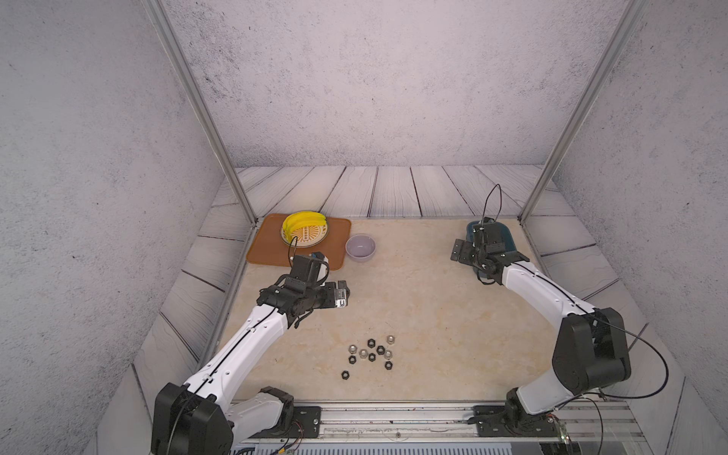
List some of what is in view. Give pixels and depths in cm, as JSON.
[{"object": "aluminium base rail", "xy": [445, 419], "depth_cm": 75.7}, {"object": "lilac plastic bowl", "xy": [359, 248], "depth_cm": 109.0}, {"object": "yellow banana bunch", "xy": [292, 221], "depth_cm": 115.1}]
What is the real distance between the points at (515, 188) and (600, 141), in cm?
33.1
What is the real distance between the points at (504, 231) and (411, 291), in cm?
44.5
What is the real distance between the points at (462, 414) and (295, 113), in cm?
102.1
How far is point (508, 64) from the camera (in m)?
0.82
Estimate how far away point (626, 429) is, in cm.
73.4
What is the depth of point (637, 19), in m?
0.72
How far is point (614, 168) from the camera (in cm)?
80.3
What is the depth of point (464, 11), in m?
0.73
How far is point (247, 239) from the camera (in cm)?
122.5
